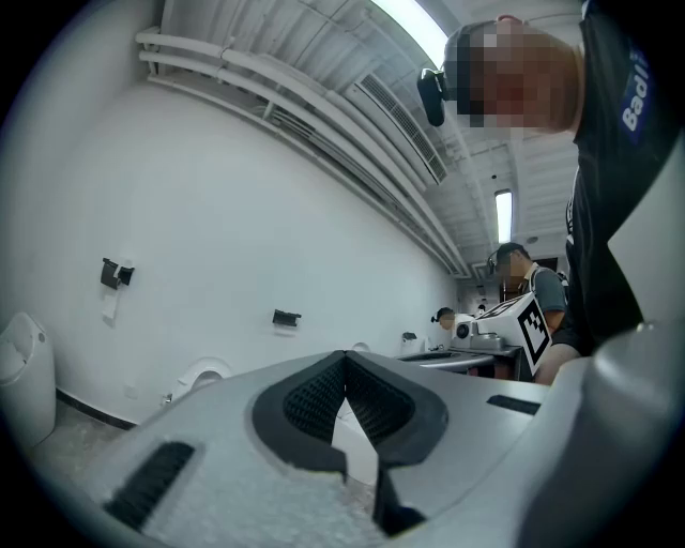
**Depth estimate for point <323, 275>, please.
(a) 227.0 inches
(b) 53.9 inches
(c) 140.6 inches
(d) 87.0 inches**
(b)

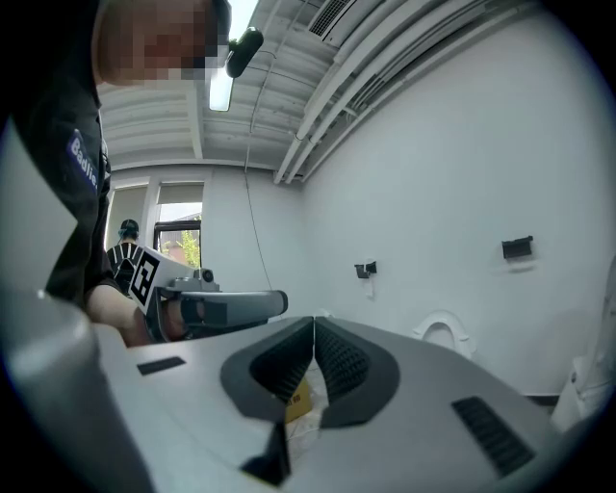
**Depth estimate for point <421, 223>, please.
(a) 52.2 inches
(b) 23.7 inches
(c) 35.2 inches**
(c)

